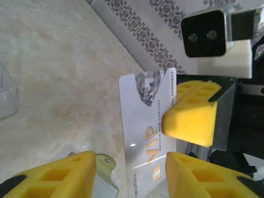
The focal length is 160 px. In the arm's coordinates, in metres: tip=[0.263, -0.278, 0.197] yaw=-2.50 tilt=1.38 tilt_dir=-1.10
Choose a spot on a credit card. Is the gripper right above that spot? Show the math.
Credit card: at (144, 119)
Going straight down, the gripper lands at: (128, 161)
Offset right in the picture: about -0.001 m
Offset up in the picture: about 0.021 m
Picture right, in the arm's axes = (cos(yaw), sin(yaw)) = (cos(-2.50), sin(-2.50)) = (-0.801, -0.598)
Picture up, in the arm's axes = (-sin(yaw), cos(yaw)) = (0.598, -0.801)
Move = offset right * picture right + offset up * picture up = -0.001 * (-0.801, -0.598) + 0.021 * (0.598, -0.801) = (0.013, -0.016) m
Target = tip + move = (0.263, -0.278) + (0.013, -0.016) = (0.276, -0.294) m
Distance to move = sqrt(0.013^2 + (-0.016)^2) = 0.021 m
Lined up (within 0.02 m)? 0.021 >= 0.02, so no
